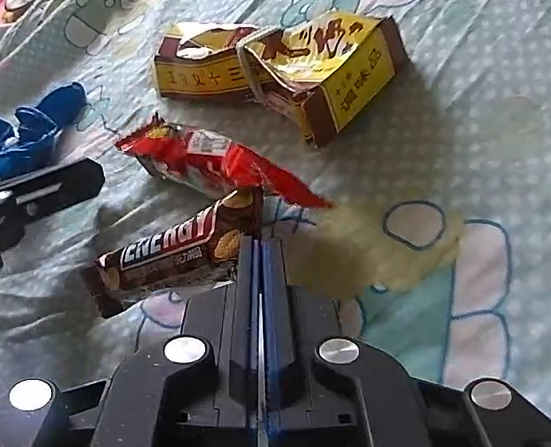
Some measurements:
Query: In terms of distance to the camera, which is greater: the spot at pixel (373, 318) or the spot at pixel (238, 298)?
Result: spot at pixel (373, 318)
Query: How far is the brown bar wrapper from me, looking through this camera, in metres? Digits only.
Result: 0.14
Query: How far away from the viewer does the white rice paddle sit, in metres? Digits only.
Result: No white rice paddle in this image
Query: Where in the image can you see the cloth?
Result: (502, 54)
Query: Please report the distance between the lens and the spot at pixel (497, 324). (in metres) Digits only.
Result: 0.13
